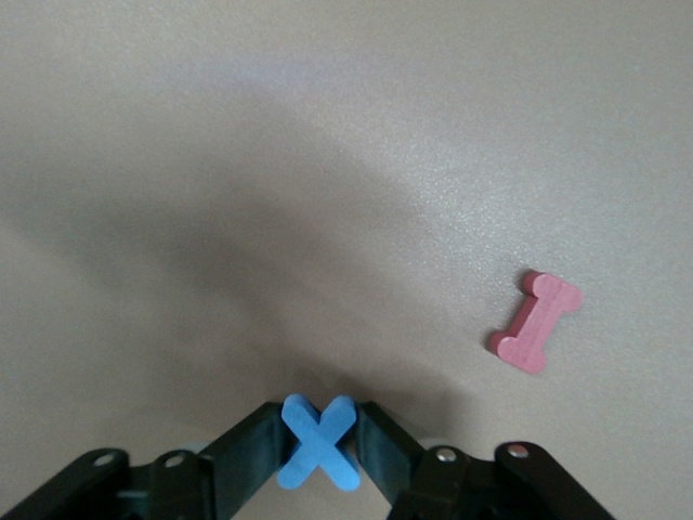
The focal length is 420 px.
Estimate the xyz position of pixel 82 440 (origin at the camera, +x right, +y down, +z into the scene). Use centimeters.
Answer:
(-9.6, 6.4, 14.9)

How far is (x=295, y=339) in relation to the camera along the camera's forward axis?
0.144m

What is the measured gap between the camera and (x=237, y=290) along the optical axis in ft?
0.467

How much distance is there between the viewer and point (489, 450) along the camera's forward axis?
14.9 cm

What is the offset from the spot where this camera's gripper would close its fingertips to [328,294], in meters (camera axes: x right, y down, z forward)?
(0.004, -0.049, -0.021)

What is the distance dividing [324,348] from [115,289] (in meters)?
0.074

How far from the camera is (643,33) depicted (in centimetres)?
13.2

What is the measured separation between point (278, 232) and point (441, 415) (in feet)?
0.280

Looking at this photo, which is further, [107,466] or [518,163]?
[518,163]

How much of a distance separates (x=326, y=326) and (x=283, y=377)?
0.024 metres

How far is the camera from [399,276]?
142 millimetres

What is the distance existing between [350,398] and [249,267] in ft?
0.183

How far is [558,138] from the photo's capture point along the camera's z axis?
136 mm

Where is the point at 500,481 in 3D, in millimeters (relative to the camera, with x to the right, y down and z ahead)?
(36, 52, 99)

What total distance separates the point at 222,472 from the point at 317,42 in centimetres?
12.9

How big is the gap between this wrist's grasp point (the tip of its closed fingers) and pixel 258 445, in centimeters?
4.3

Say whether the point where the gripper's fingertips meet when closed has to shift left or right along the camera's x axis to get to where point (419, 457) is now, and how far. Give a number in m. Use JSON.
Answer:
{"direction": "right", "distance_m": 0.030}

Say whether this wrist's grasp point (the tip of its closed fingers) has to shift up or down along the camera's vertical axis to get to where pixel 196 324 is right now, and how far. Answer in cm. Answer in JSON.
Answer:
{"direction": "up", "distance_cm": 3.8}

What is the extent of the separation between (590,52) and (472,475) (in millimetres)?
132

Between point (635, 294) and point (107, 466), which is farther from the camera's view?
point (635, 294)

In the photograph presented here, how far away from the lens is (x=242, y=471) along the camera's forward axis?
114 millimetres

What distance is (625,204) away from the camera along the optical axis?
13.8 cm

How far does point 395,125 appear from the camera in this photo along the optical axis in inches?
5.34

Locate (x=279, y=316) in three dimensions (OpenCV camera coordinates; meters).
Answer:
(-0.024, 0.019, 0.143)
